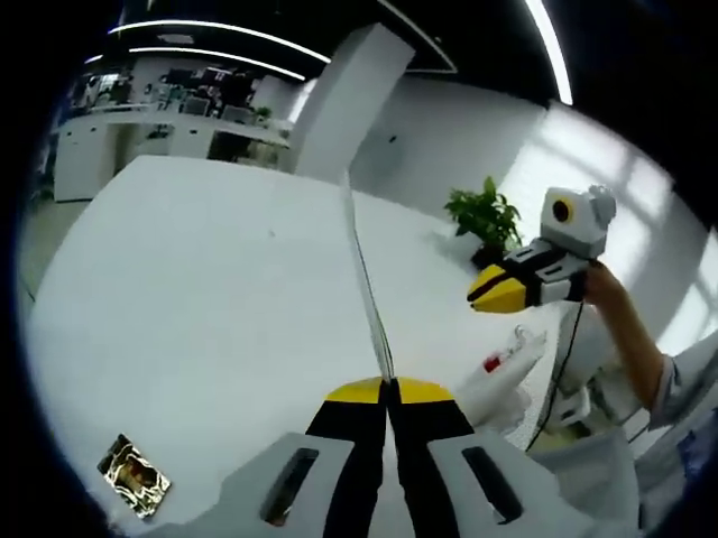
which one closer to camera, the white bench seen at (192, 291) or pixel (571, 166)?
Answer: The white bench seen at (192, 291)
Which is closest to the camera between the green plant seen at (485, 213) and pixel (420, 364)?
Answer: Pixel (420, 364)
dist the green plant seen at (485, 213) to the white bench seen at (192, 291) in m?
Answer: 1.038 meters
